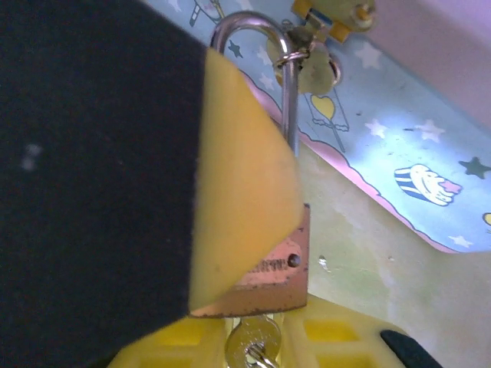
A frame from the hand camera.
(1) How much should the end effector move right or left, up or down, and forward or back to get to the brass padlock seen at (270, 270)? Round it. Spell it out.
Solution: Right by zero centimetres, up by three centimetres and back by two centimetres.
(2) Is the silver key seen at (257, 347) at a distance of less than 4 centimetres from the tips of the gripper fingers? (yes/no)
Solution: Yes.
